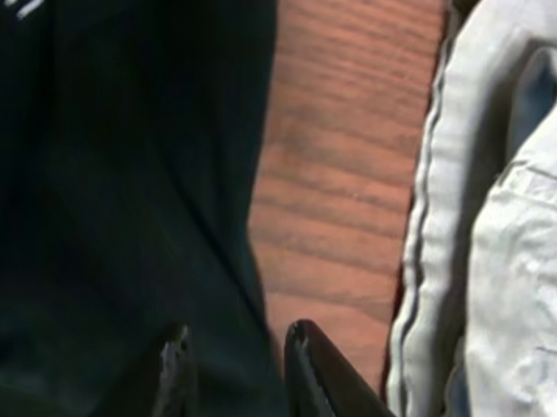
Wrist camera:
Q1. Determine if the end effector, advanced 2 centimetres along its pointing direction, would still be short of the black garment seen at (21, 233). (yes/no)
A1. yes

Q2. teleop check: sideways distance from claw to the black garment seen at (21, 233)? (Unit: cm)
A2. 5.8 left

